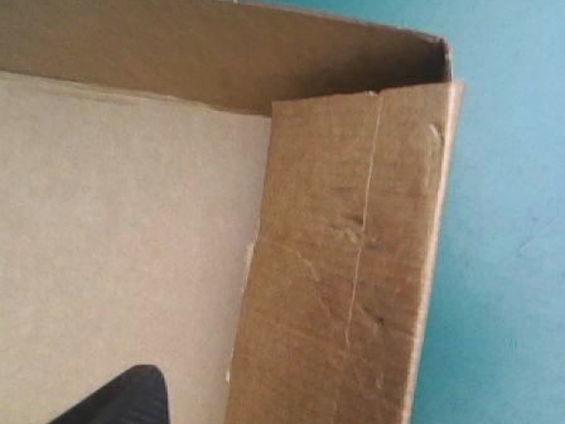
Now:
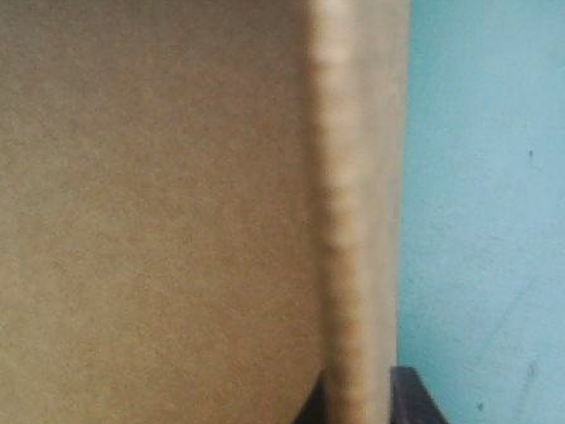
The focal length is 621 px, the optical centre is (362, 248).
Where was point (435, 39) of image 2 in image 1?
out of view
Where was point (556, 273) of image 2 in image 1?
out of view
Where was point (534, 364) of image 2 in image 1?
out of view
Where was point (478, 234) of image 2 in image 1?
out of view
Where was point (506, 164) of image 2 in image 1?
out of view
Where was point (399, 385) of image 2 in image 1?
on the gripper
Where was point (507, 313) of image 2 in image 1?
out of view
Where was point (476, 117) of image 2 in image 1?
out of view
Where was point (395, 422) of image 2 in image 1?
on the gripper
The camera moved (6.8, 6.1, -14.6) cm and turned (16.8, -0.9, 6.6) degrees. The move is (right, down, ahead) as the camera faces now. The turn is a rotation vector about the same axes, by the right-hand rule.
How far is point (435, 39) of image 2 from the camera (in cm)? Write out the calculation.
In image 1: out of view, so can't triangulate
Depth: about 45.7 cm
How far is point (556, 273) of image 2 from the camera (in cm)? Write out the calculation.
In image 1: out of view, so can't triangulate
Depth: about 40.0 cm
